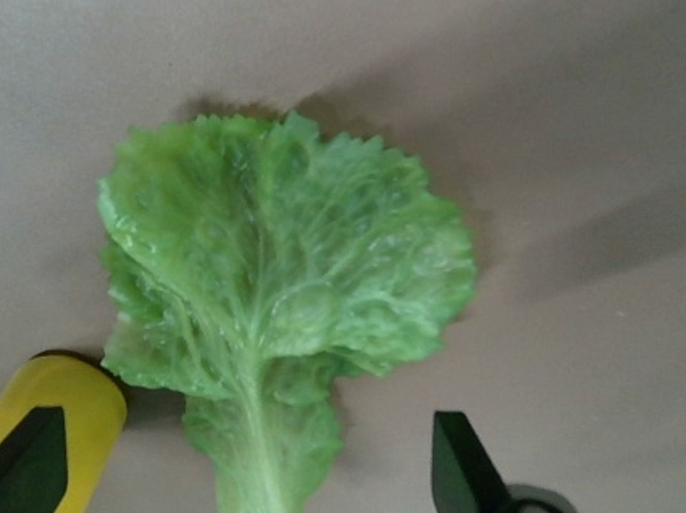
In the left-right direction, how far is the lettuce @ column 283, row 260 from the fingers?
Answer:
Right: 0.7 cm
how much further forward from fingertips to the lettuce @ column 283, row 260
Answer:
2.5 cm
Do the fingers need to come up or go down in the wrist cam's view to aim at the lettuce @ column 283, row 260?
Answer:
Up
